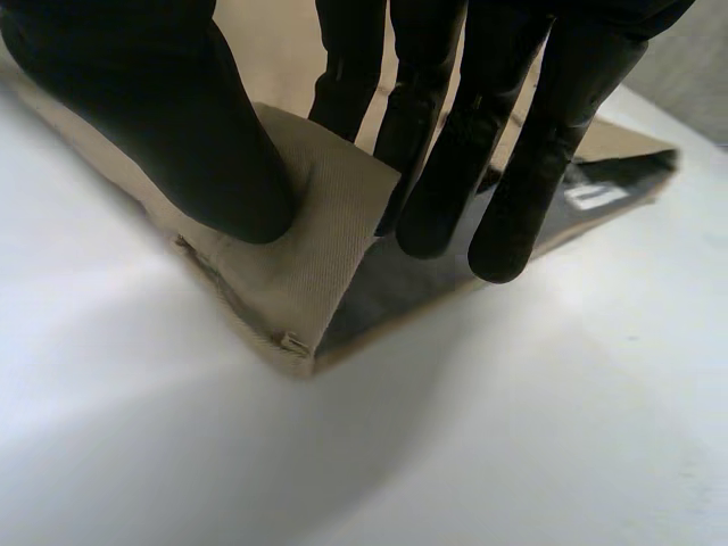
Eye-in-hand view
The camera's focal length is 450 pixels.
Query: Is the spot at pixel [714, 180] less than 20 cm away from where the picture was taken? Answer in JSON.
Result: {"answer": false}
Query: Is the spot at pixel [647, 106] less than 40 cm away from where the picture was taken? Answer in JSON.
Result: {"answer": false}
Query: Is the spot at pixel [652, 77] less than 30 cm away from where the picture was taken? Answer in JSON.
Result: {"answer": false}
